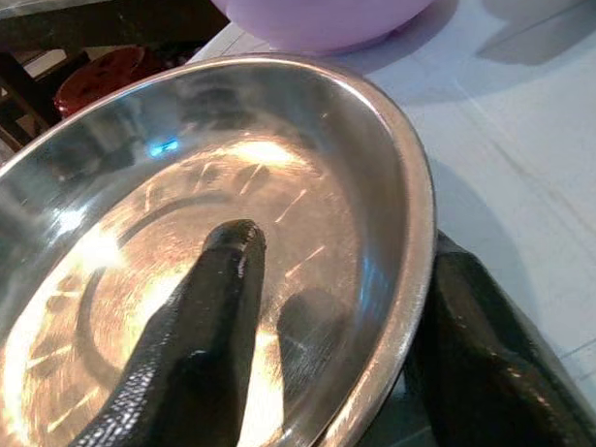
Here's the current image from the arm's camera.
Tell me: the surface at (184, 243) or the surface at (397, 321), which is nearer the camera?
the surface at (397, 321)
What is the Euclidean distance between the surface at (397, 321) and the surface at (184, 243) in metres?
0.106 metres
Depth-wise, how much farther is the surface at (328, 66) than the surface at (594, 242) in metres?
0.038 metres
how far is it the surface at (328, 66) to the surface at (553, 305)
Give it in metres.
0.100 metres
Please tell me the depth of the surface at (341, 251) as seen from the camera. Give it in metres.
0.120 metres
